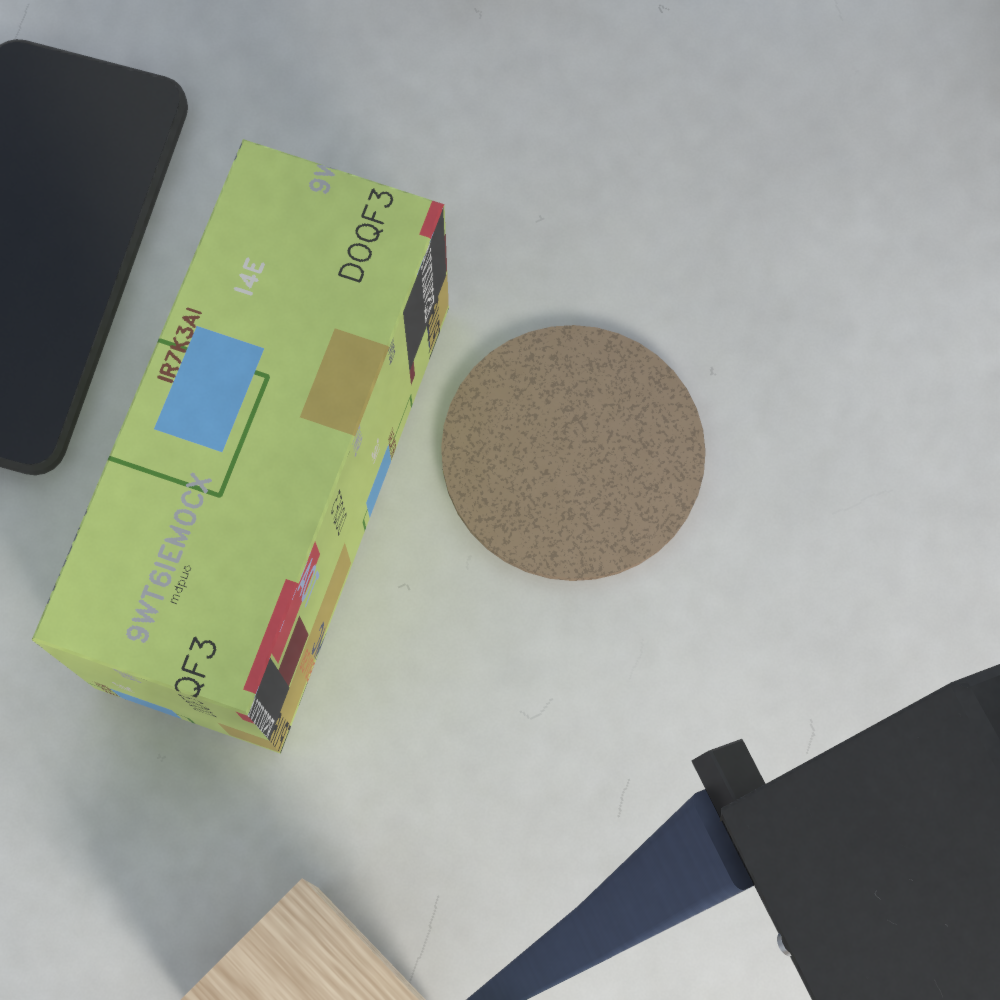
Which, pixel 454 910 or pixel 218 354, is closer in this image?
pixel 218 354

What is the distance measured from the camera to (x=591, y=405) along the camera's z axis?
0.607 metres

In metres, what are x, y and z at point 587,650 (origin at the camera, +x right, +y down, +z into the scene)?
(0.029, 0.050, 0.589)

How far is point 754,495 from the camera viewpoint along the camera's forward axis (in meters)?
0.604

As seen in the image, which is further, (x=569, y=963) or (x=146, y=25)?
(x=146, y=25)

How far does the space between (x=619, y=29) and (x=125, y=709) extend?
30.1cm

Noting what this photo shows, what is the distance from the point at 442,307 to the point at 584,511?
0.085 meters

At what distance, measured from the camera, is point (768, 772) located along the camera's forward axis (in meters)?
0.579

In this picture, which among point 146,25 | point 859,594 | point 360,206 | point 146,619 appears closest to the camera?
point 146,619

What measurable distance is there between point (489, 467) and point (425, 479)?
2.2cm

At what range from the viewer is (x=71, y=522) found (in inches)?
23.55

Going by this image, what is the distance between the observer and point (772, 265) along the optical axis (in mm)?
626

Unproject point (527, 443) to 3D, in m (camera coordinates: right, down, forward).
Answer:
(0.009, -0.019, 0.603)

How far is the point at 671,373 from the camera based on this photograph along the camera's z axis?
2.003ft

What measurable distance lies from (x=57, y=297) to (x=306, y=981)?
251 millimetres

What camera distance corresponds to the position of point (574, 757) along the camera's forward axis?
0.579 metres

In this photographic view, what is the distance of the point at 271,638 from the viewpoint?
50.0cm
